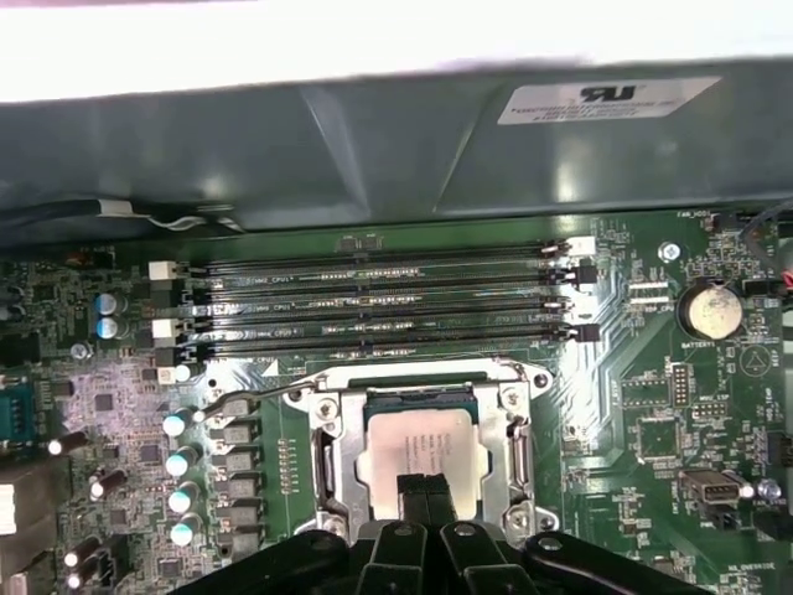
Measured from the camera, the green motherboard is 7.5 inches away.
The real-world width of the coin battery is close to 0.9 inches.
